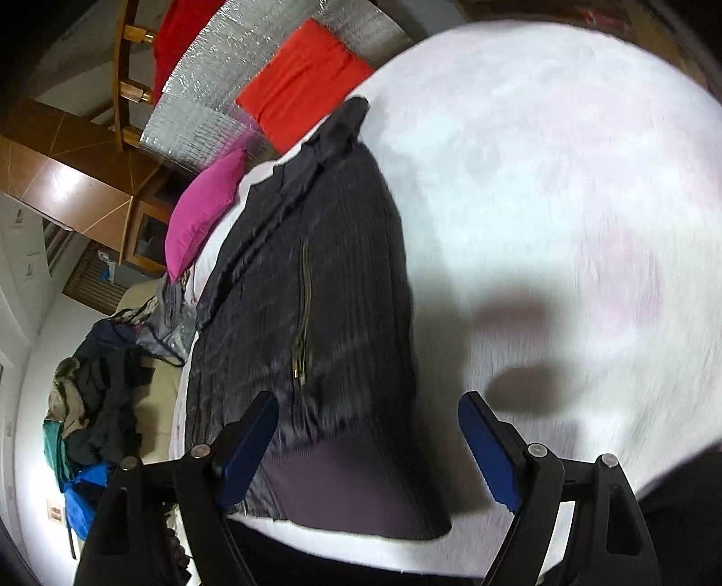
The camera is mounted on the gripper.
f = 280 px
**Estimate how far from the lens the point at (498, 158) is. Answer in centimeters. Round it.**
16cm.

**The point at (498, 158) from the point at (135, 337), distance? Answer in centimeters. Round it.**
About 111cm, straight-line.

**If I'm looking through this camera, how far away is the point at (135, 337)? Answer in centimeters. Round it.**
Somewhere near 74cm.

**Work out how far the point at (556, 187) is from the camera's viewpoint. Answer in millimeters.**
It's 125mm away.

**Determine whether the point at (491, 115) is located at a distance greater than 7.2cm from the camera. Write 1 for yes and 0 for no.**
1

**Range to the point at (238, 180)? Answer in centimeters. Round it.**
69cm, roughly.

